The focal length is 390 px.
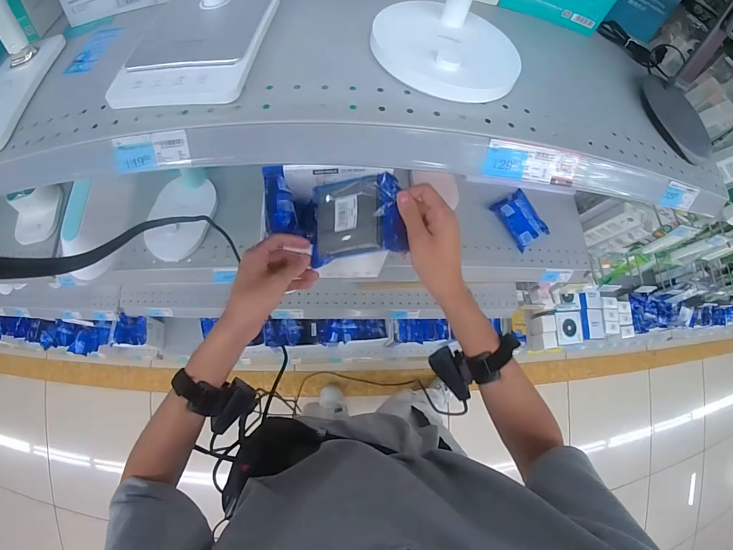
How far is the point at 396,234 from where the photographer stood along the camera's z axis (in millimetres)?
430

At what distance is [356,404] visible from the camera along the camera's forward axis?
1.401 meters

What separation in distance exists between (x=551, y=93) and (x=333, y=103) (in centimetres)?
25.0

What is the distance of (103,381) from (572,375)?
84.35 inches

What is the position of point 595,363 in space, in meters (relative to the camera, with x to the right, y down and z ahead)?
(1.080, 0.404, 1.560)

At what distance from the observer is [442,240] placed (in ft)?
1.340

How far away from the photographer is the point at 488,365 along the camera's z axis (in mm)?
406

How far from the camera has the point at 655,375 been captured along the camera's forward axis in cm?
161.5

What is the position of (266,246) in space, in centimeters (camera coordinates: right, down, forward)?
(-12.0, -3.5, 45.2)

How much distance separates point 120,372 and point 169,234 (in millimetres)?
1088

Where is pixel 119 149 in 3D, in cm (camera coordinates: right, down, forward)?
(-24.0, -12.5, 30.6)

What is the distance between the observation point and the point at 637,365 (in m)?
1.622

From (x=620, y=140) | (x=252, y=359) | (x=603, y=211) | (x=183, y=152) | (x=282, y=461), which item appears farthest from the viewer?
(x=252, y=359)

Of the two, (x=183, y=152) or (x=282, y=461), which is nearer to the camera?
(x=183, y=152)

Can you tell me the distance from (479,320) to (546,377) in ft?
4.607

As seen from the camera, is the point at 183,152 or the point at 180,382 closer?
the point at 183,152

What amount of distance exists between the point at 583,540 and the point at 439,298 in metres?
0.293

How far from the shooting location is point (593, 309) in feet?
4.705

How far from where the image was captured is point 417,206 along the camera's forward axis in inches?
16.73

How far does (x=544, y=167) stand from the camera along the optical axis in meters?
0.358

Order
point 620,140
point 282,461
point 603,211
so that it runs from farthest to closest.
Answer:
point 603,211 → point 282,461 → point 620,140

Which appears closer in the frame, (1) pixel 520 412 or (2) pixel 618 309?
(1) pixel 520 412

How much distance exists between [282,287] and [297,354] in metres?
0.915
